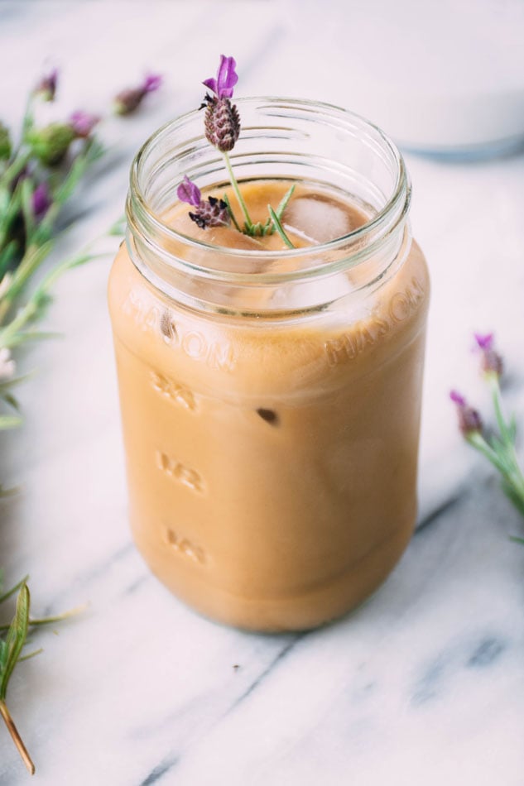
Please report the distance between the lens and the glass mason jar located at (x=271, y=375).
35.6 centimeters.
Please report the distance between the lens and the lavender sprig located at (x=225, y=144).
35.3 centimeters.
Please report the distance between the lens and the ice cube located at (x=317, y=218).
38.3 centimeters.
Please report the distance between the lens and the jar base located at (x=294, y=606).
41.1 centimeters.
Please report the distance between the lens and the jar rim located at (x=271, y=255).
34.2 centimeters.
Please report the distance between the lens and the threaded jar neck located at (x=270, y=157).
40.8 centimeters.
